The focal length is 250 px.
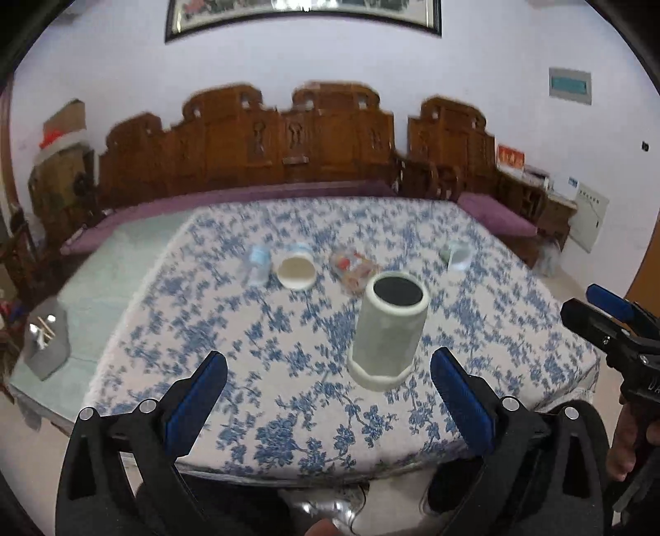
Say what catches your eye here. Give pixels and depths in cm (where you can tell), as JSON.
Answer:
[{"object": "white paper cup", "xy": [296, 270], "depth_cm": 45.1}, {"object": "small clear blue cup", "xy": [258, 262]}, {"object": "blue-flowered tablecloth", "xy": [256, 363], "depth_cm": 33.2}, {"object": "pale green cup", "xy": [388, 330], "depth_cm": 24.6}, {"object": "small green cup", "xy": [456, 254], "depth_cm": 50.5}]

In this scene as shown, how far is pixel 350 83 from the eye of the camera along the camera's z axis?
118.0 centimetres

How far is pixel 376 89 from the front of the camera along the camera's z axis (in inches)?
48.07

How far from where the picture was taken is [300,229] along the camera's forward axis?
0.669 m

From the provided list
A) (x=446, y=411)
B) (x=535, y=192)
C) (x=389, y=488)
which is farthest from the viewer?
(x=535, y=192)

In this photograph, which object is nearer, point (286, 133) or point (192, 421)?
point (192, 421)

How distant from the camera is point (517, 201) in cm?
124.4

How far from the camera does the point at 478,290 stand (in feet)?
1.549

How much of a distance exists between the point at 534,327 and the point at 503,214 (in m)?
1.046

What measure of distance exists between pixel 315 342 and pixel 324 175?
4.184 ft

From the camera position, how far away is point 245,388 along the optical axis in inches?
11.75

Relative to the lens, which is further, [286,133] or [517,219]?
[286,133]

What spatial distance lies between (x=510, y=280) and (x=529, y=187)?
45.35 inches

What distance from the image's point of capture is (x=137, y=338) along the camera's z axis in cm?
34.3

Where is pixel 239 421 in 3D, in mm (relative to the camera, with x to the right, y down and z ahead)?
(-110, 172, 259)

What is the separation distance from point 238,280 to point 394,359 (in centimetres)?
34.7

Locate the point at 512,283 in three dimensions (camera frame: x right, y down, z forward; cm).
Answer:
(44.0, 0.8, 49.4)

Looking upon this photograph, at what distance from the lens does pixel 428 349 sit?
1.168 feet
